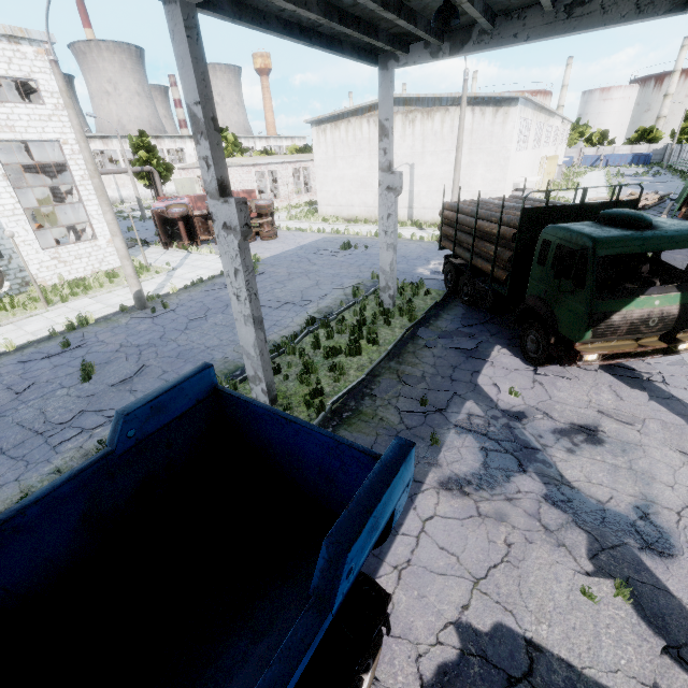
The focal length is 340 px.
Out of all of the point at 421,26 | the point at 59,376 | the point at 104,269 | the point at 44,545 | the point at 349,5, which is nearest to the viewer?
the point at 44,545

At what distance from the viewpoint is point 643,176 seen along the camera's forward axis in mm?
51281

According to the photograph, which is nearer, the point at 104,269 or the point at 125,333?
the point at 125,333

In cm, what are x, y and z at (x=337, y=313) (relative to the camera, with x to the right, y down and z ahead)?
(-27, -118, 1324)

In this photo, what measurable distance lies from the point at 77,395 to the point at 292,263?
42.5ft

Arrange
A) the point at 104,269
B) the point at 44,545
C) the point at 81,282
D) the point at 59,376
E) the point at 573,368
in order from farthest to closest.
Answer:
the point at 104,269, the point at 81,282, the point at 59,376, the point at 573,368, the point at 44,545

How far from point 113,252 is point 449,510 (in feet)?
78.5

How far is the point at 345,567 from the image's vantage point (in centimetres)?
217

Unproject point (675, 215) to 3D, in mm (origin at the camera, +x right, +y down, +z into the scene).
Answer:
(24825, -9616, 25750)

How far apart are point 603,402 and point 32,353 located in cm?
1725

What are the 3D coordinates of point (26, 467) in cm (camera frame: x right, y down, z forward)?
(-678, 263, 734)

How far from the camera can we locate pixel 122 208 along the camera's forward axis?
51562mm

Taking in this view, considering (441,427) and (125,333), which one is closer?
(441,427)

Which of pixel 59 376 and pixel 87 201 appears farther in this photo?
pixel 87 201

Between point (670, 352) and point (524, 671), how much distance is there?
25.0 feet

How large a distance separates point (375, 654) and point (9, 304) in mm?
20623

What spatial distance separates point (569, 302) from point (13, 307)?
864 inches

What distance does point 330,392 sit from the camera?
9.04 metres

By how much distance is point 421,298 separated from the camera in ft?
47.3

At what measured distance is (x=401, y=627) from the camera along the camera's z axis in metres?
4.52

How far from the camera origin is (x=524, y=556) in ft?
17.0

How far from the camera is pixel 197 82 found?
5.55m

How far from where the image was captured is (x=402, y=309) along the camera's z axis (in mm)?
13078
